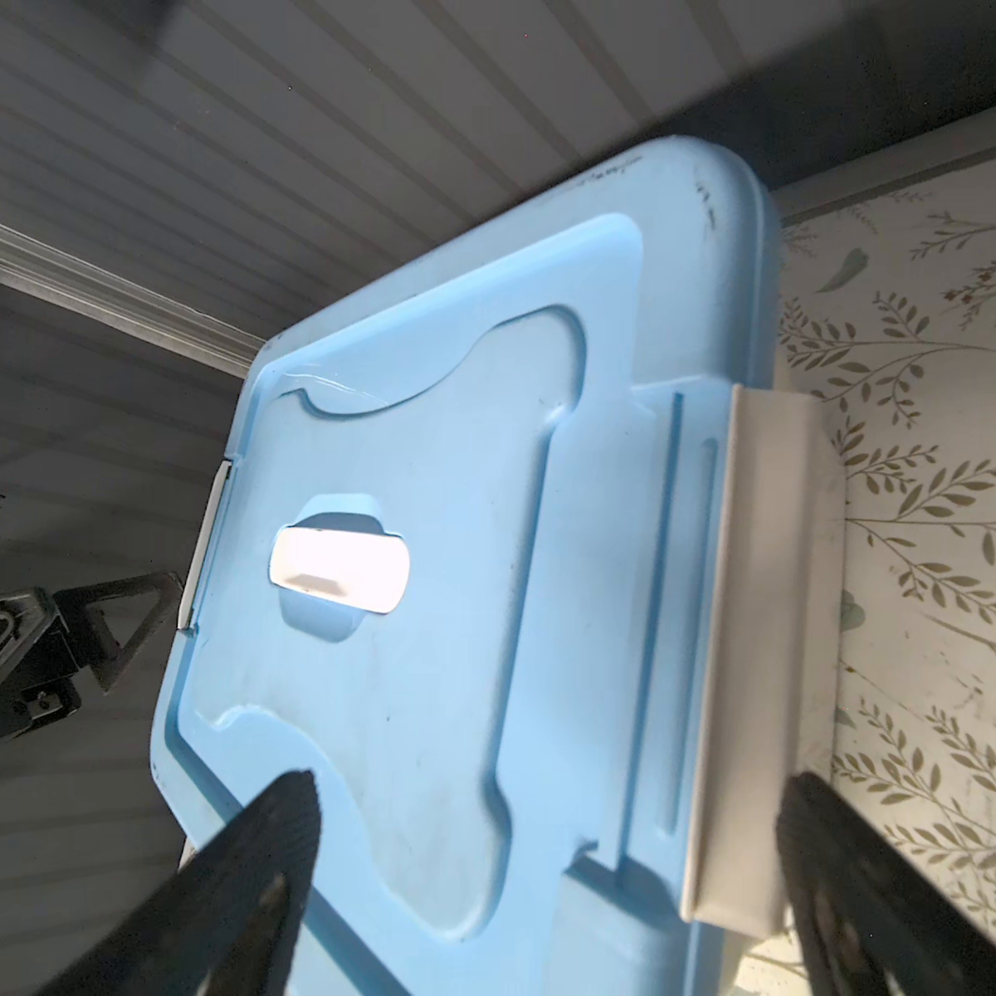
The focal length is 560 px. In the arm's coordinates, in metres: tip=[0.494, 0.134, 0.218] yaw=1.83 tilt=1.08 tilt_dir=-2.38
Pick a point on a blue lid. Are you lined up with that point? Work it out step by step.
Blue lid: at (492, 409)
Going straight down, the gripper lands at: (625, 794)
Error right in the picture ~ -0.039 m
Error up in the picture ~ 0.097 m
Picture right, in the arm's axes = (cos(yaw), sin(yaw)) = (cos(1.83), sin(1.83)) = (-0.256, 0.967)
Picture up, in the arm's axes = (-sin(yaw), cos(yaw)) = (-0.967, -0.256)
Move = error right * picture right + error up * picture up = -0.039 * (-0.256, 0.967) + 0.097 * (-0.967, -0.256) = (-0.084, -0.063) m
Goal = tip + move = (0.494, 0.134) + (-0.084, -0.063) = (0.410, 0.071) m
Length of the move = sqrt((-0.084)**2 + (-0.063)**2) = 0.105 m
Lined up (within 0.02 m)? 0.105 >= 0.02, so no
